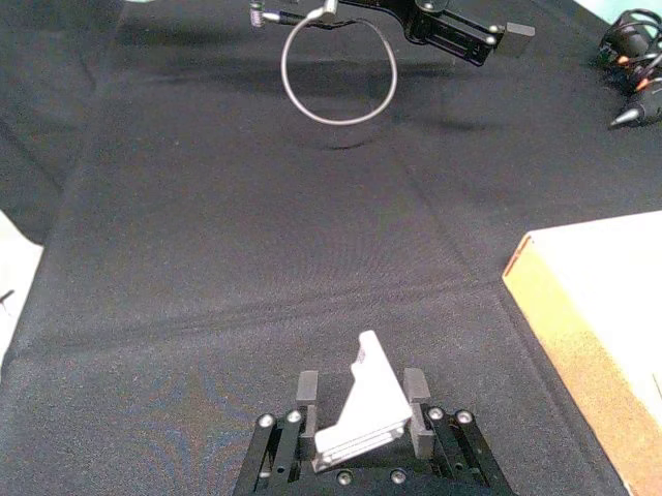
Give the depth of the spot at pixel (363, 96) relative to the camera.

370 millimetres

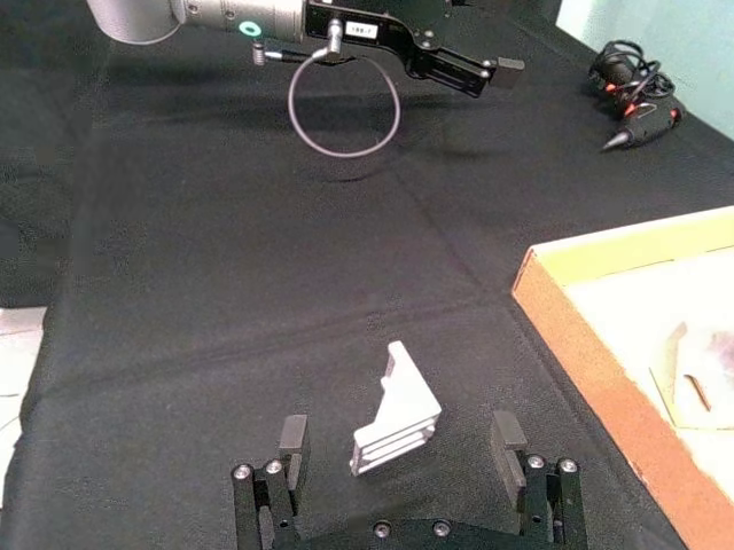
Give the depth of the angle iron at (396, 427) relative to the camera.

187 millimetres

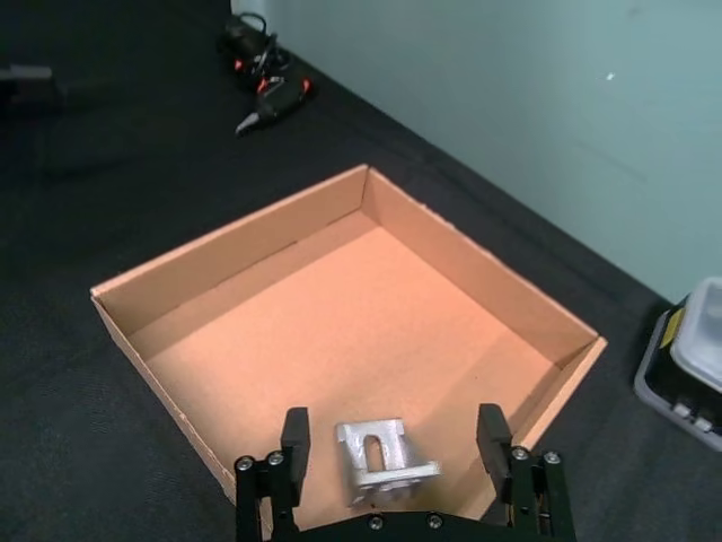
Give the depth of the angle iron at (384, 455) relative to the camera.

220 millimetres

